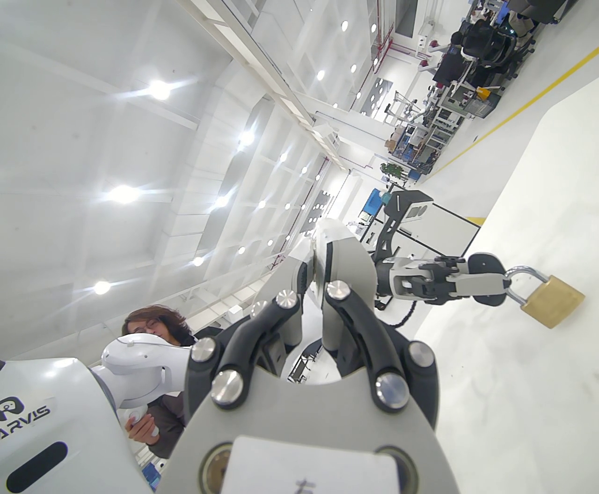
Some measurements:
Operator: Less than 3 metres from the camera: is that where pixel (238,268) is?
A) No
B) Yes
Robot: A
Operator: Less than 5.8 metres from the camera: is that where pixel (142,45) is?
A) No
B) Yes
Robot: B
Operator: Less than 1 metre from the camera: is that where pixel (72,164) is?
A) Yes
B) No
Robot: B
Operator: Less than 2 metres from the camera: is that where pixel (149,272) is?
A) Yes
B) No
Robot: B
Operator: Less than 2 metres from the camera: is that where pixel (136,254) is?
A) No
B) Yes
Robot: A
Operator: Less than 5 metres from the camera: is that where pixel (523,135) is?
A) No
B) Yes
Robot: B
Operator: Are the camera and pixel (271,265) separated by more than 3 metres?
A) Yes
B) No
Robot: A
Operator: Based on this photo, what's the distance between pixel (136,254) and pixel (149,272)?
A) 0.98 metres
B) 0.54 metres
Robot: B
